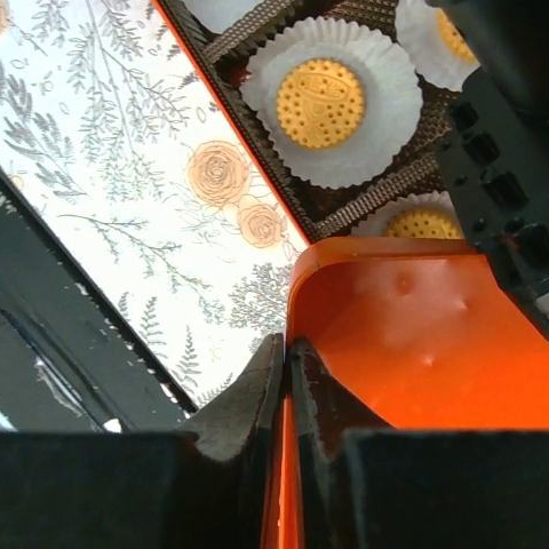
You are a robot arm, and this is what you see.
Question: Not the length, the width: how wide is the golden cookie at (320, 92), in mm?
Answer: About 47 mm, judging by the image.

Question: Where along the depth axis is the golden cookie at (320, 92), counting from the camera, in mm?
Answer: I'd say 266 mm.

